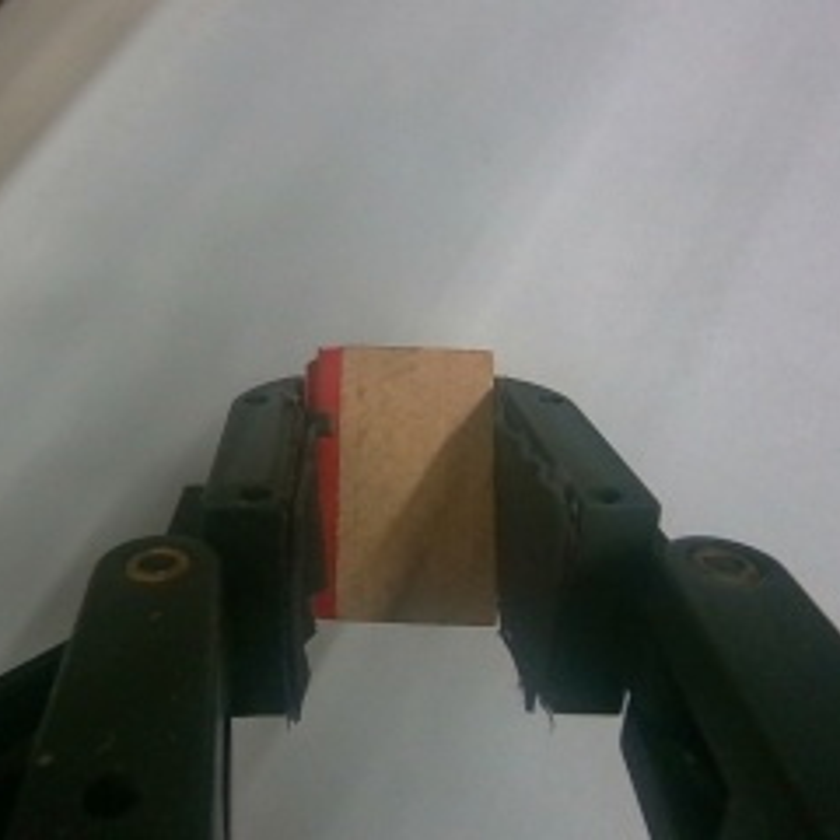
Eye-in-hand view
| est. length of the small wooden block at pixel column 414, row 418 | 3.2 cm |
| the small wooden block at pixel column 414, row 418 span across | 1.8 cm |
